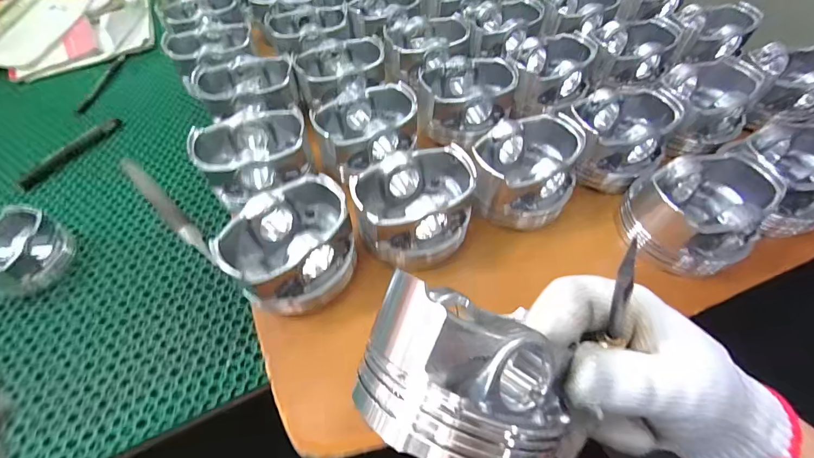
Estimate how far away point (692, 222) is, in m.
0.227
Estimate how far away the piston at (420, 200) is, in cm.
26.0
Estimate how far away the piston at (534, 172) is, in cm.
28.0
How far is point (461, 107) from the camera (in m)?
0.298
